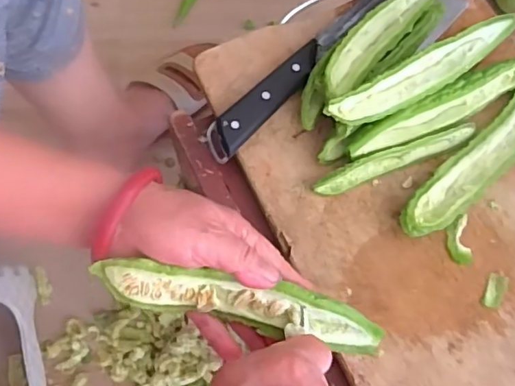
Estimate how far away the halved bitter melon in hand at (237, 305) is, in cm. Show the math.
Opposite edges: (90, 271), (380, 327)
Real span ≈ 18.8 cm
Span in pixels = √((380 − 90)² + (327 − 271)²) = 295 px
Focal length ≈ 530 px
Distance from the camera = focal length × real span / span in pixels = 530 × 18.8 / 295 = 33.8 cm
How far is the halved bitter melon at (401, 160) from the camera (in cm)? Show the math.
Opposite edges: (313, 191), (475, 126)
Real span ≈ 15.3 cm
Span in pixels = √((475 − 313)² + (191 − 126)²) = 175 px
Distance from the camera = focal length × real span / span in pixels = 530 × 15.3 / 175 = 46.3 cm
